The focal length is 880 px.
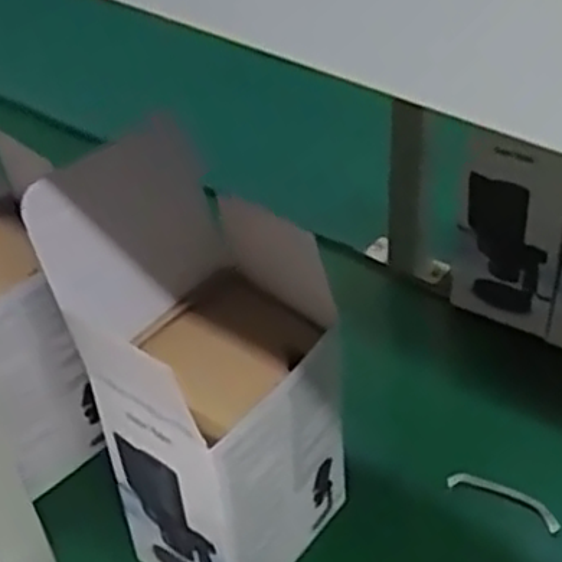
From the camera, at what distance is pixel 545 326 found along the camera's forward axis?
0.90 m

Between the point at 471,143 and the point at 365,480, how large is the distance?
1.082 ft

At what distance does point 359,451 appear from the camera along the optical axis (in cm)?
79.9

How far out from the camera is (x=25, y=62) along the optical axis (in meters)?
1.17

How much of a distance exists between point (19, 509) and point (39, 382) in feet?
0.42

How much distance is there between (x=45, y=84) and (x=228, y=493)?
791mm

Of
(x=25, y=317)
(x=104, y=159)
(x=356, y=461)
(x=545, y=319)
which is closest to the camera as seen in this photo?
(x=104, y=159)

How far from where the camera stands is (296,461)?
0.67 m

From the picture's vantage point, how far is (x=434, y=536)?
75.5cm

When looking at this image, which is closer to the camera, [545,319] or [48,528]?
[48,528]

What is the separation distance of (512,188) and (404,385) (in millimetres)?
220

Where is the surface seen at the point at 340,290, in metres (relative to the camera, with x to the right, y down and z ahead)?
(0.063, 0.010, 0.910)

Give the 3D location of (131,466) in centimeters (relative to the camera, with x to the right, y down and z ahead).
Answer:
(-10.7, 13.5, 65.0)

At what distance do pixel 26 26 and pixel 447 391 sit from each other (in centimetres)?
68.2

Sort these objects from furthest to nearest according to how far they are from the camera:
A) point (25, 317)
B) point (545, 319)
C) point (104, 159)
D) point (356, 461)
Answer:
point (545, 319), point (356, 461), point (25, 317), point (104, 159)

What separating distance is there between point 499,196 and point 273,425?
1.224 ft

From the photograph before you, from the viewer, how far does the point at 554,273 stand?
852 millimetres

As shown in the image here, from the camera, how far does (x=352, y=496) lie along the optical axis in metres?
0.78

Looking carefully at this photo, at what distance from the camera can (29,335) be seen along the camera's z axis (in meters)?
0.72

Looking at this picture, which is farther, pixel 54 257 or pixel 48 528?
pixel 48 528

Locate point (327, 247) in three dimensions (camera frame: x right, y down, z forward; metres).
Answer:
(0.052, -0.037, 0.953)

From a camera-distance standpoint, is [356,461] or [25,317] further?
[356,461]

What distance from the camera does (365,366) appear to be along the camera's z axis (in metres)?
0.85
